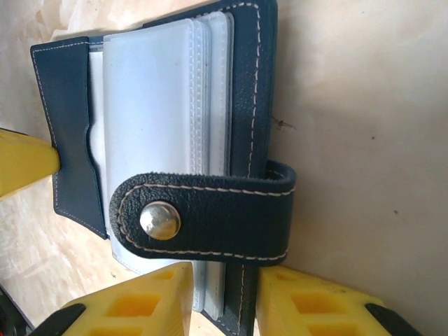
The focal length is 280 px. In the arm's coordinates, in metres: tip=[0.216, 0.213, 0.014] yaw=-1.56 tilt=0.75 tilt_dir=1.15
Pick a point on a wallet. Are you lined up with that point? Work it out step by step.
Wallet: pixel (231, 195)
Where the gripper would land, going straight down: (225, 275)
Error right in the picture: about 0.018 m
Error up in the picture: about 0.035 m
Picture right, in the arm's axes = (cos(yaw), sin(yaw)) = (cos(-1.56), sin(-1.56)) = (0.011, -1.000)
Picture up, in the arm's axes = (-sin(yaw), cos(yaw)) = (1.000, 0.011)
Move = error right * picture right + error up * picture up = 0.018 * (0.011, -1.000) + 0.035 * (1.000, 0.011) = (0.035, -0.018) m
Goal = tip + move = (0.216, 0.213) + (0.035, -0.018) = (0.251, 0.195) m
Length of the move = sqrt(0.035^2 + (-0.018)^2) = 0.039 m
Lined up (within 0.02 m)? 0.039 >= 0.02, so no
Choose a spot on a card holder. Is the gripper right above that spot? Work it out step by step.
Card holder: pixel (239, 227)
Where the gripper would land, going straight down: (225, 275)
Error right in the picture: about 0.019 m
Error up in the picture: about 0.027 m
Picture right, in the arm's axes = (cos(yaw), sin(yaw)) = (cos(-1.56), sin(-1.56)) = (0.011, -1.000)
Picture up, in the arm's axes = (-sin(yaw), cos(yaw)) = (1.000, 0.011)
Move = error right * picture right + error up * picture up = 0.019 * (0.011, -1.000) + 0.027 * (1.000, 0.011) = (0.027, -0.019) m
Goal = tip + move = (0.216, 0.213) + (0.027, -0.019) = (0.243, 0.194) m
Length of the move = sqrt(0.027^2 + (-0.019)^2) = 0.033 m
Lined up (within 0.02 m)? 0.033 >= 0.02, so no
